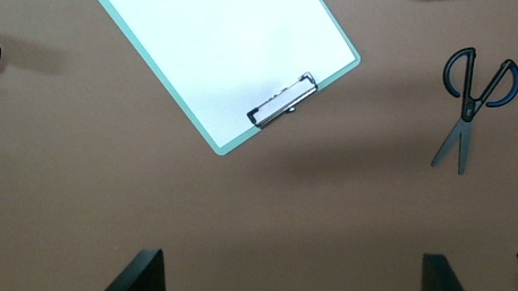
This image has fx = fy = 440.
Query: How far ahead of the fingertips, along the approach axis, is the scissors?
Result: about 39.7 centimetres
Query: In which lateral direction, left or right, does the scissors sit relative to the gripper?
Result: right
